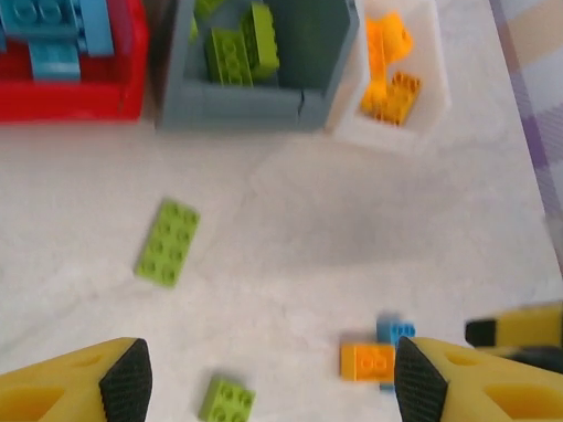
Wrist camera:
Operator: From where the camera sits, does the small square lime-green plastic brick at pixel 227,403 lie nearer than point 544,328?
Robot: No
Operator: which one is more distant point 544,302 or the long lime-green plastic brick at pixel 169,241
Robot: point 544,302
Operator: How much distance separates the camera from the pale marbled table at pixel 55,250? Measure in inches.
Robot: 11.9
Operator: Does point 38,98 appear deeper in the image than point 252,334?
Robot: No
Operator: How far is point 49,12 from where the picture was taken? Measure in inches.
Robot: 11.8
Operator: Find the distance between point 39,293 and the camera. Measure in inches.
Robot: 11.5
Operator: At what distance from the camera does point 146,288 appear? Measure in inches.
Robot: 13.0
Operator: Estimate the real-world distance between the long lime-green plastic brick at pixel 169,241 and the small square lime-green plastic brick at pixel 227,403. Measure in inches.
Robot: 5.1
